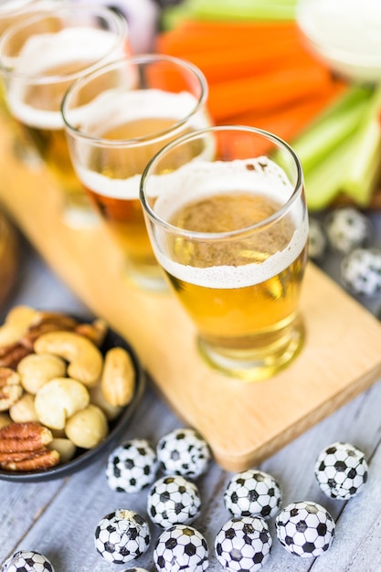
The beer glass near x=233, y=243 or the celery stick near x=332, y=127: which one is nearer the camera? -> The beer glass
Who is nearer to the camera, the carrot stick near x=248, y=60 or the soccer ball pattern candy near x=305, y=529? -> The soccer ball pattern candy
What's the distance from my viewpoint to the pecan half near x=47, y=326? Measure in inches. A rough figure will do. -> 20 inches
How far does the camera sit from point x=28, y=102? Measure in inches. A rough figure will do. -> 21 inches
What depth would a depth sensor at the camera report for the cashew nut near x=73, y=354? Measure in inches. A rough figure will do. -> 19 inches
I want to know how far point x=166, y=372 is from the camera. Measure in inches. A rough figure will do. -> 20 inches
please estimate depth for point x=323, y=162
Measure in inches. A rough figure will do. -> 23 inches
Point x=362, y=332 — depth? Measure in inches. A rough figure will do. -> 20 inches
